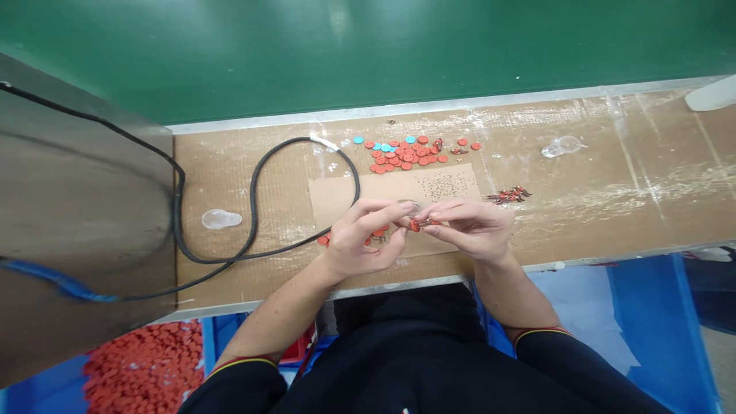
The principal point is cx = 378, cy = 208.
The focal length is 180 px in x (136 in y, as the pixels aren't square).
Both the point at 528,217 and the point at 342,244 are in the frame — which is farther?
the point at 528,217

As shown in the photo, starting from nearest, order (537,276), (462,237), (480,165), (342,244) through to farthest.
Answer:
(342,244), (462,237), (480,165), (537,276)

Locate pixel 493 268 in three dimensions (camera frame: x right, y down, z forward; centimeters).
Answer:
(14.0, 9.7, 22.0)

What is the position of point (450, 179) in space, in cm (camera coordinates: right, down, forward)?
(12.7, -6.7, 31.5)

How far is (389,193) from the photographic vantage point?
1.006 feet

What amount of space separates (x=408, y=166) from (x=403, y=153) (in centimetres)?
3.4

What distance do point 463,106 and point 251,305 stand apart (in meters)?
0.579

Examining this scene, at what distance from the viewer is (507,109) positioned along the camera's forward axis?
0.340 m

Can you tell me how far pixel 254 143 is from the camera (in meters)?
0.317

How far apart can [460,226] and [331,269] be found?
0.166 metres

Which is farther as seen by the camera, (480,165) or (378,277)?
(480,165)

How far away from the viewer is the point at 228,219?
273 mm

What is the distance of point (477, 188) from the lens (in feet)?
1.034

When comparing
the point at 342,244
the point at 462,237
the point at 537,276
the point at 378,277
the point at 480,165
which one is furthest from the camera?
the point at 537,276

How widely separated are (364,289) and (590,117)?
1.930 feet

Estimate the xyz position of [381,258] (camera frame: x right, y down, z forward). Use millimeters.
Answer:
(4, 66, 179)

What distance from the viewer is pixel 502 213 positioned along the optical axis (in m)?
0.175

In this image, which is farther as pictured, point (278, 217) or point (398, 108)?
point (398, 108)

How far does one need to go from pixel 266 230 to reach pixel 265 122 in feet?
0.842

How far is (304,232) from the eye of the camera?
299mm

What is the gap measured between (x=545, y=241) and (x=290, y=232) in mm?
434

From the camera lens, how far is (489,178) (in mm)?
320

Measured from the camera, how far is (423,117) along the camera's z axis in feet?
1.093
